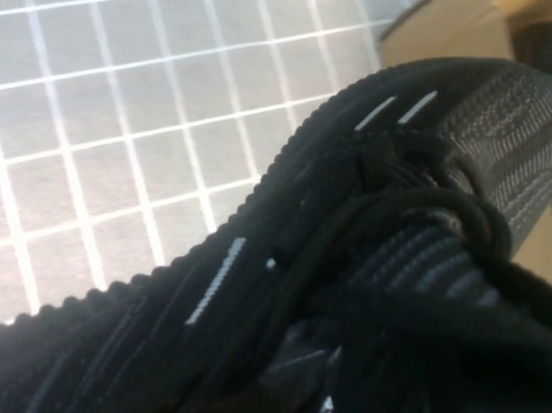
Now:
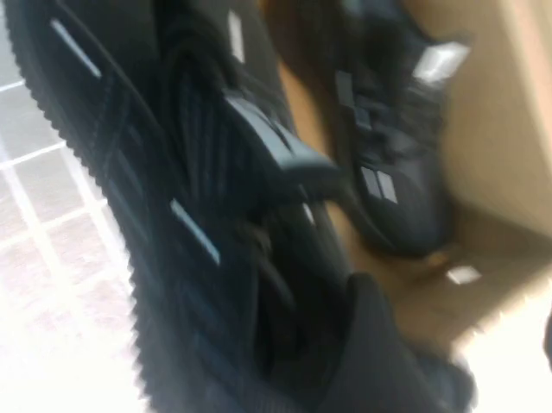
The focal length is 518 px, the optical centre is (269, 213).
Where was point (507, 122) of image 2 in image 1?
out of view
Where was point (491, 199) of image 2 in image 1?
out of view
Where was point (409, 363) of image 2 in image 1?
on the gripper
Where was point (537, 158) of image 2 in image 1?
out of view
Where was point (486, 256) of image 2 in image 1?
out of view
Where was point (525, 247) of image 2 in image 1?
out of view
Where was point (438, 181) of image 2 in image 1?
out of view
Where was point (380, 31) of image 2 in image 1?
out of view
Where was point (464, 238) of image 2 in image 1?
out of view
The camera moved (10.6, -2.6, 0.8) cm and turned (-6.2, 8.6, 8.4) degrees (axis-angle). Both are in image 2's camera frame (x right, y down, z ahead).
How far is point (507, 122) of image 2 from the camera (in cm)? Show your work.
In image 1: out of view, so can't triangulate
Depth by eye ≈ 41.3 cm
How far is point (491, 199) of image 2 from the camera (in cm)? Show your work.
In image 1: out of view, so can't triangulate
Depth by eye ≈ 45.6 cm
